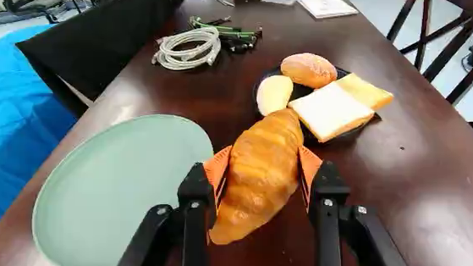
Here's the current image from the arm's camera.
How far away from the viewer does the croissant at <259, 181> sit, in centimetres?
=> ~15.1 cm
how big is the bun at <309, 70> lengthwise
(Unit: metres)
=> ~0.127 m
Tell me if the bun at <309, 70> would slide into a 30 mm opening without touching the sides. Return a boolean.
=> False
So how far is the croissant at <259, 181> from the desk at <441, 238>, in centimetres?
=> ~27.3 cm
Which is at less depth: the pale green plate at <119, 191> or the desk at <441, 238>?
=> The desk
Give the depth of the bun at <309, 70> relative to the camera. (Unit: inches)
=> ~16.7 in
